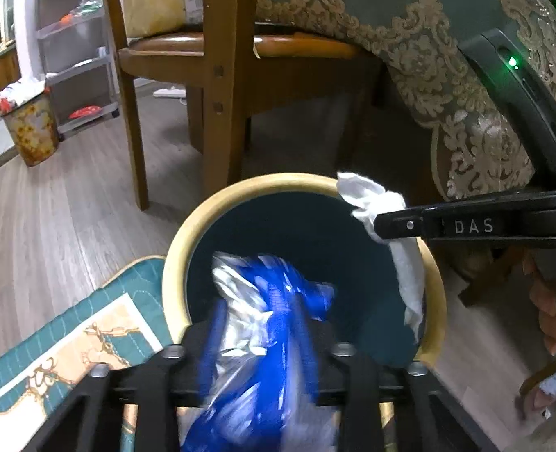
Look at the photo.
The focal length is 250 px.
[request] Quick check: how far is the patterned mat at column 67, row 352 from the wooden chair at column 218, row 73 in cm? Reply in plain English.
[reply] 29.1cm
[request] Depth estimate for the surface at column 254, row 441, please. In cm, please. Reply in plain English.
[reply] The depth is 6.9cm.
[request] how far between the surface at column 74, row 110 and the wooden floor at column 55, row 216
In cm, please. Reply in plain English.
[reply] approx 71.2cm
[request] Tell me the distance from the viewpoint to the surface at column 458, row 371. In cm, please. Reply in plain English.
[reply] That's 38.5cm.
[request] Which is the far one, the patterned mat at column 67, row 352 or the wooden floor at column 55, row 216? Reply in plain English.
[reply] The wooden floor.
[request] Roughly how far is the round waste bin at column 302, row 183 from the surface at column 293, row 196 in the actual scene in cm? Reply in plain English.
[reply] It's about 1.8cm.
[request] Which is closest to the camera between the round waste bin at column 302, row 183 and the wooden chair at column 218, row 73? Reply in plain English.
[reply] The wooden chair is nearer the lens.
